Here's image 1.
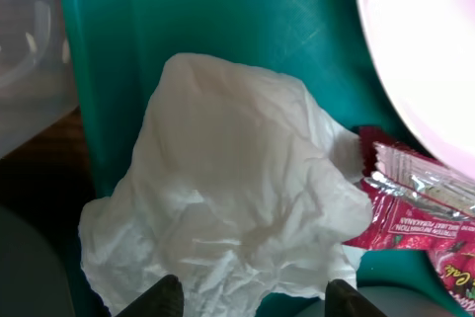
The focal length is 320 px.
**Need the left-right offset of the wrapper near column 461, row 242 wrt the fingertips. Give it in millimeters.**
Around 77 mm right.

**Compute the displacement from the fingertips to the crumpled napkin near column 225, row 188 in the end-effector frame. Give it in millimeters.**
The fingertips need to go 7 mm left, 32 mm up and 6 mm forward.

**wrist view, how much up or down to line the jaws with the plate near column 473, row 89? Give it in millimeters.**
Approximately 53 mm up.

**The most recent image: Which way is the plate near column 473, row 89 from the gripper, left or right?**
Right, that's it.

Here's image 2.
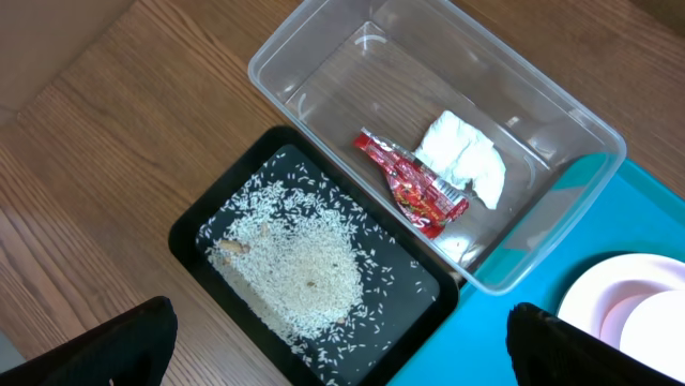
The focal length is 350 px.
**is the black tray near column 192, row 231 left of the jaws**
Yep

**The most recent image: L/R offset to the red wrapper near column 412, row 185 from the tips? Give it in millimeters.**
For the red wrapper near column 412, row 185: 73 mm right.

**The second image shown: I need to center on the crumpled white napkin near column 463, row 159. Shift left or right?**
Should be right.

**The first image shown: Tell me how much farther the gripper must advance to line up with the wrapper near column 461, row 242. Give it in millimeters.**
Close to 25 mm.

